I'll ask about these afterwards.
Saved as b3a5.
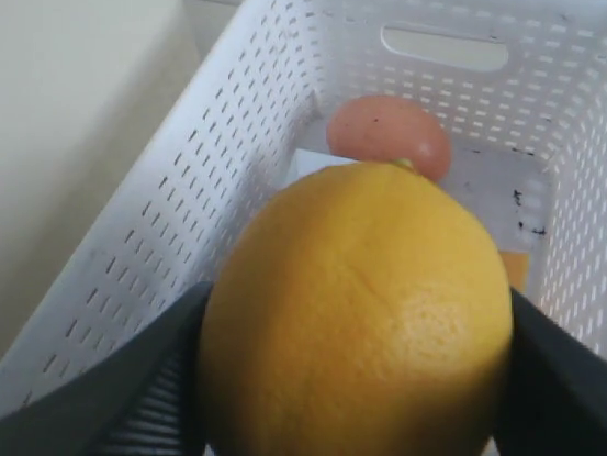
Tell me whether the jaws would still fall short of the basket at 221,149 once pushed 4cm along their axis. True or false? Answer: True
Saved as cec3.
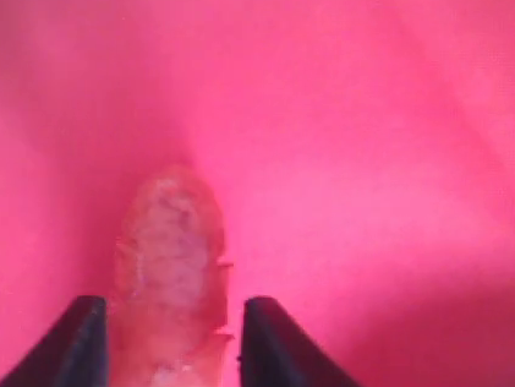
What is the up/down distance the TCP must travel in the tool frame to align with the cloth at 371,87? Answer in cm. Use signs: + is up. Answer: 4.1
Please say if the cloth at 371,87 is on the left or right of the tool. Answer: right
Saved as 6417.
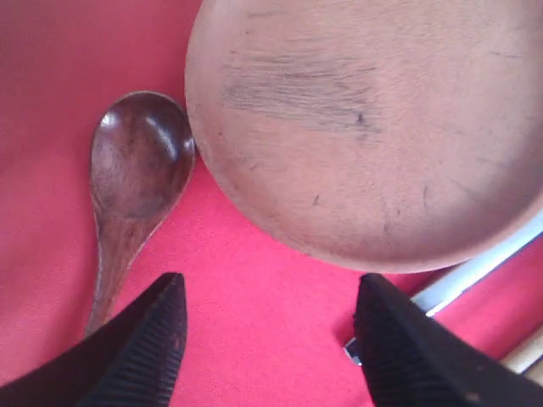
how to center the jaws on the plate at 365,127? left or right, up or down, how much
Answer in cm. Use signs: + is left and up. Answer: [-3.7, 3.7]
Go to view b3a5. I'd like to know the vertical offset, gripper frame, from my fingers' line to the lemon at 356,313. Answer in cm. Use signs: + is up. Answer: 2.8
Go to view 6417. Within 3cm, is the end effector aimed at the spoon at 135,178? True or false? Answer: False
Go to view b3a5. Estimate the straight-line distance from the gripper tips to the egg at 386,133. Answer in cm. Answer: 12.1
